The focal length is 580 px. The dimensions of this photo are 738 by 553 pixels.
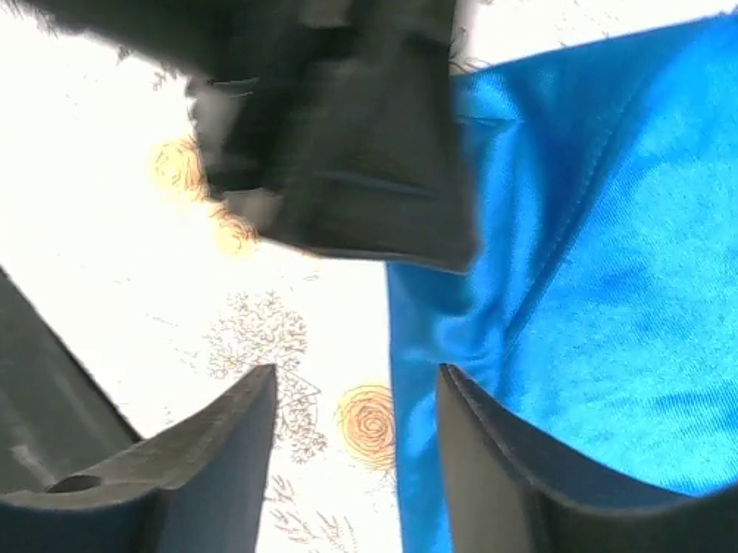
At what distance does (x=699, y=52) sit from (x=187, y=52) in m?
0.164

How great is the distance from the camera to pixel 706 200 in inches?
7.81

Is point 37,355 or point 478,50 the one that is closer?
point 478,50

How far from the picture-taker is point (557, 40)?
0.206 m

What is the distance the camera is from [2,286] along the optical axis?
1.016 ft

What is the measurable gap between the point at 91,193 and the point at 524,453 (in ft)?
0.853

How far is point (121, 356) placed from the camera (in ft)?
0.954

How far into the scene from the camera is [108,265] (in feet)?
0.933

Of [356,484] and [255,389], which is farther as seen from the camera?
[356,484]

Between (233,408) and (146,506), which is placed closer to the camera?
(146,506)

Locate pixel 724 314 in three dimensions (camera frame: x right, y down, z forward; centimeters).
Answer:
(12.4, 1.3, 20.2)

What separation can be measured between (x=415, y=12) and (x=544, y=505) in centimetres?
10.6

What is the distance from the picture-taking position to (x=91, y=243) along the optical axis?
0.286 m

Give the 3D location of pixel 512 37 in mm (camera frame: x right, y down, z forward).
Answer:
(51, -86, 211)

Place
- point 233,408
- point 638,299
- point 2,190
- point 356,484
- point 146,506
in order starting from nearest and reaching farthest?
point 146,506
point 233,408
point 638,299
point 356,484
point 2,190

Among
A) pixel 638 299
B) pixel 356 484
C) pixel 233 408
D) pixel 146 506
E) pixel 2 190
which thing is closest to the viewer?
pixel 146 506

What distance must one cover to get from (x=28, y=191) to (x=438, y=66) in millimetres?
242

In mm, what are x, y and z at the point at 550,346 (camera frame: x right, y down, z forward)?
(70, 27, 221)

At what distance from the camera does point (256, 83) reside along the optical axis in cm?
12.2

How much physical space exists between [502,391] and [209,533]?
0.164m

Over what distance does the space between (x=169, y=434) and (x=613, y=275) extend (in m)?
0.171

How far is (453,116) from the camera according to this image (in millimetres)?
158

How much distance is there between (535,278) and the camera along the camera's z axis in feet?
0.710
